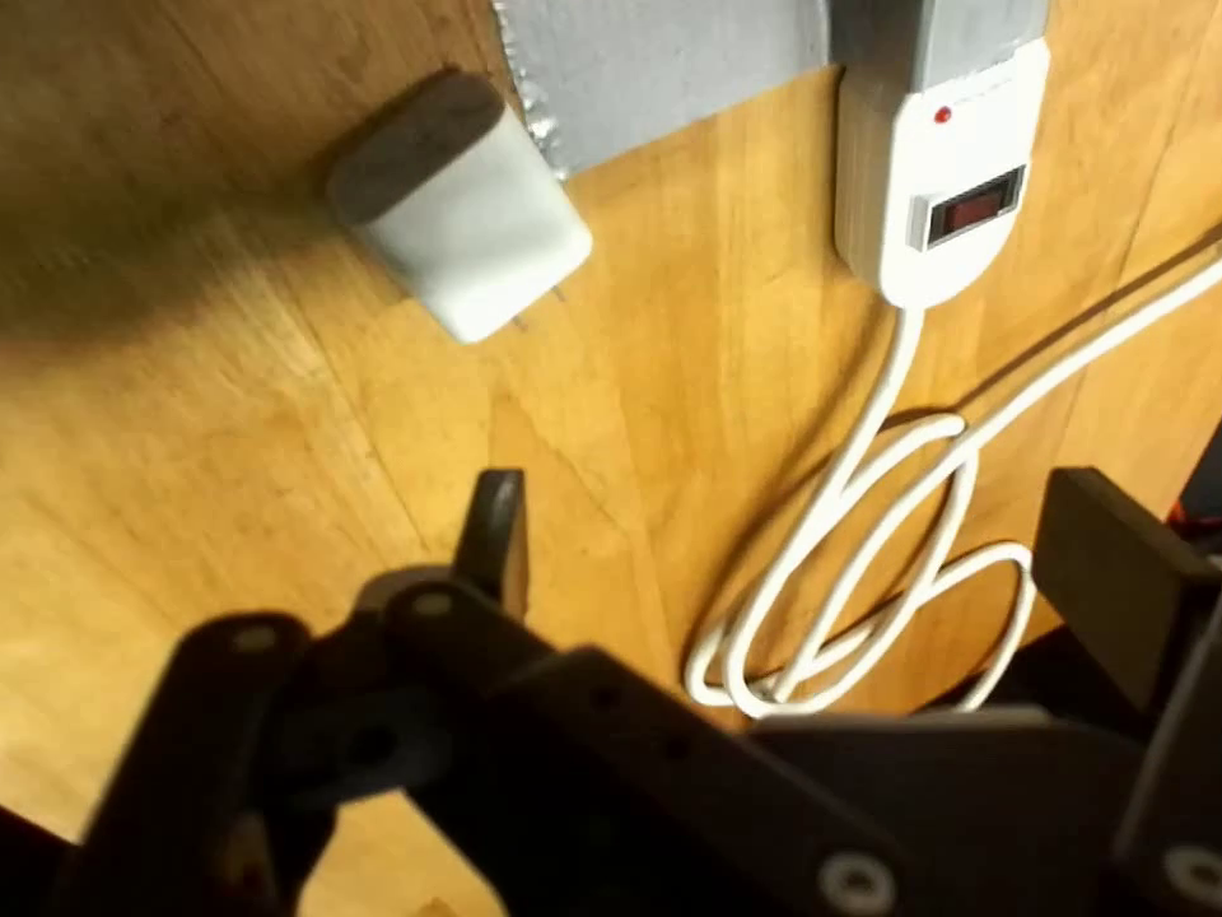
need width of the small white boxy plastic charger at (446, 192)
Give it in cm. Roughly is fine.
5
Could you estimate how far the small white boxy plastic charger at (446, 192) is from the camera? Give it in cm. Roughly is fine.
19
